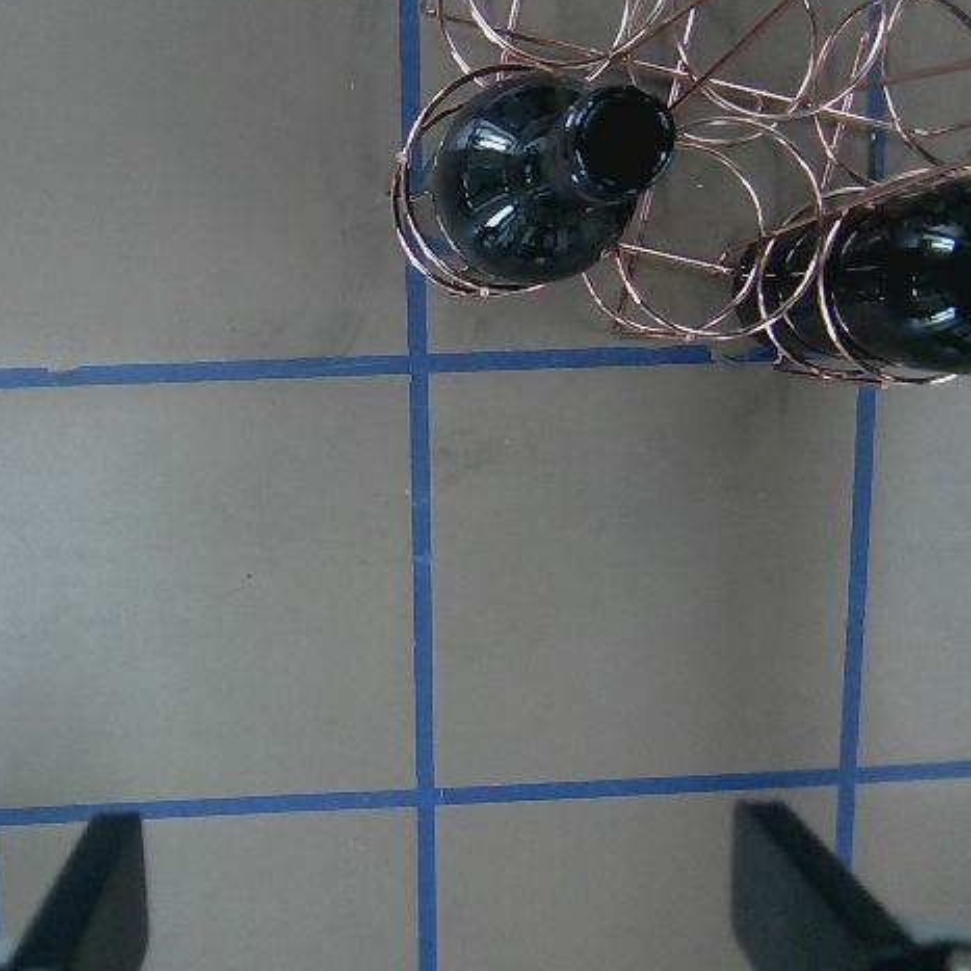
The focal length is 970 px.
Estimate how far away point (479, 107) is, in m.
0.336
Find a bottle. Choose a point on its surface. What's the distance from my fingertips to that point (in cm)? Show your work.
Where the fingertips would meet: at (430, 820), depth ~ 16.0 cm
Bottle: at (518, 213), depth ~ 32.0 cm
Forward = object depth - fingertip depth = 32.0 - 16.0 = 16.0 cm
Right of the fingertips ~ 4.1 cm
Down from the fingertips ~ -14.3 cm
Straight-line distance = sqrt(forward**2 + right**2 + down**2) = sqrt(16.0**2 + 4.1**2 + (-14.3)**2) = 21.8 cm
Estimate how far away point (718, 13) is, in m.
0.478
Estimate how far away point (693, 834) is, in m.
0.545
